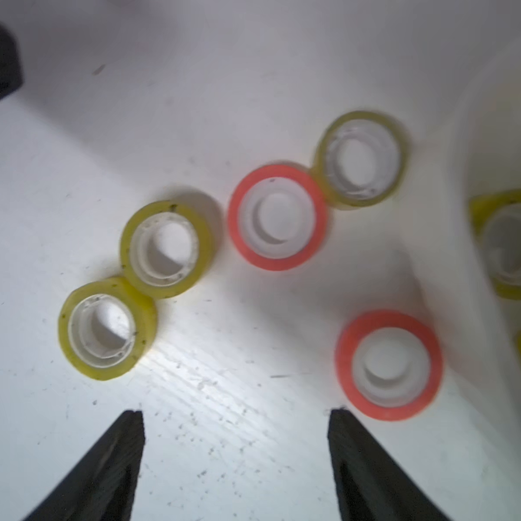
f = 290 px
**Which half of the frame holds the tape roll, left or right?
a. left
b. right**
a

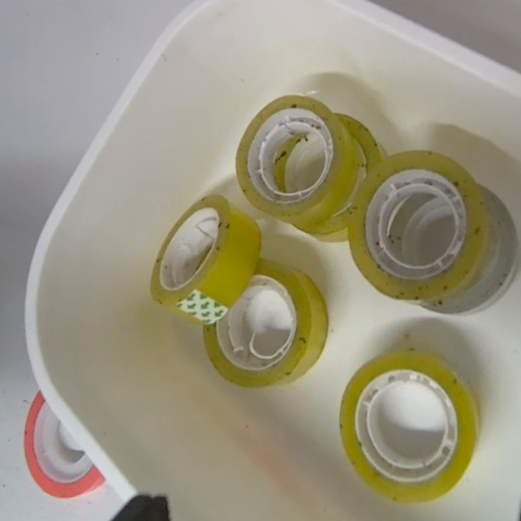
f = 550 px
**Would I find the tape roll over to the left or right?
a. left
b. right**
b

